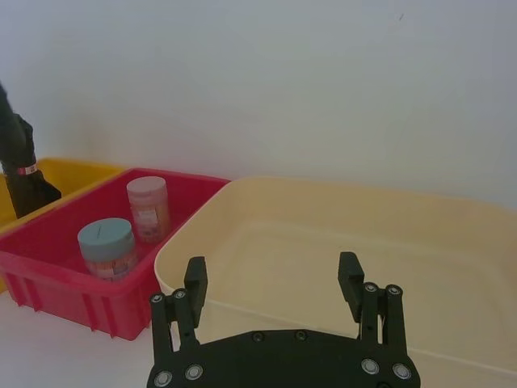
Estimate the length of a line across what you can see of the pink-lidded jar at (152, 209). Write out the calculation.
Real size ~ 4.7 cm
Edges: (131, 212), (168, 207)
Size in pixels = sqrt((168 - 131)**2 + (212 - 207)**2) = 37 px
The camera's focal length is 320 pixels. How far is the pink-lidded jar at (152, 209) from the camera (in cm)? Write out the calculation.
Depth = focal length * real size / size in pixels = 320 * 4.7 / 37 = 40.6 cm
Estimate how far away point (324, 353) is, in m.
0.107
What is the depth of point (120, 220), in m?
0.332
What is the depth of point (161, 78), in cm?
46.8
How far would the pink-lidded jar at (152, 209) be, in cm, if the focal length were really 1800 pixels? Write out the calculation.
Depth = focal length * real size / size in pixels = 1800 * 4.7 / 37 = 228.6 cm
